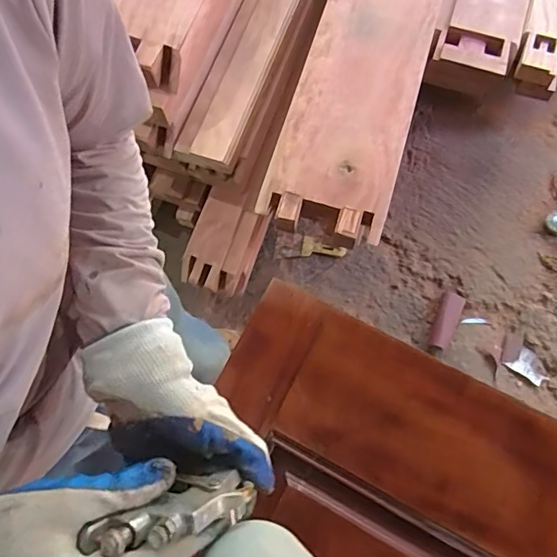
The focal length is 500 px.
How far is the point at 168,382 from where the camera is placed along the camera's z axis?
0.351m

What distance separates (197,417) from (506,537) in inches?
16.65

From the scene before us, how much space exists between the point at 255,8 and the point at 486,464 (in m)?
1.054

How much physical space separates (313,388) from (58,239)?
411 mm

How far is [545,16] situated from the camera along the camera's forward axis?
1.355 metres

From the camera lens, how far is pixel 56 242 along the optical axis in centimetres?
28.0

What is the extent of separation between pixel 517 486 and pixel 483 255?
35.94 inches

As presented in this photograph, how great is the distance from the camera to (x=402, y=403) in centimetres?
60.5

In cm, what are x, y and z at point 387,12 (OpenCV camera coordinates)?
(24.0, -58.4, 105.4)

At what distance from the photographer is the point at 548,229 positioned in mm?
1388

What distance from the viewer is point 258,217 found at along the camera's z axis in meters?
1.233

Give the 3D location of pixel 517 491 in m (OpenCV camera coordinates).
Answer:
(0.274, 0.242, 0.574)

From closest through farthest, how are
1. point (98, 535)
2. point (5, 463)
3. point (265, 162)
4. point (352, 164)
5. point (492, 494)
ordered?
point (98, 535), point (5, 463), point (492, 494), point (352, 164), point (265, 162)

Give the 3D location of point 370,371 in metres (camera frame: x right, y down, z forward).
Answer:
(0.115, 0.113, 0.619)

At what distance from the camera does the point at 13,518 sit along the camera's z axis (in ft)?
0.951

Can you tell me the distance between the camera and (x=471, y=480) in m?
0.580

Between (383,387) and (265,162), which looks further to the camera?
(265,162)

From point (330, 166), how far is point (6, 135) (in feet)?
2.597

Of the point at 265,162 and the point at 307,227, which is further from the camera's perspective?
the point at 307,227

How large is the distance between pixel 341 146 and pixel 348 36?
0.883 ft

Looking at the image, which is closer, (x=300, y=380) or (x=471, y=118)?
(x=300, y=380)

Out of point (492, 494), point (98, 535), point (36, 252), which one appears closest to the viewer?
point (36, 252)

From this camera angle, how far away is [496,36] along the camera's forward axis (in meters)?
1.344
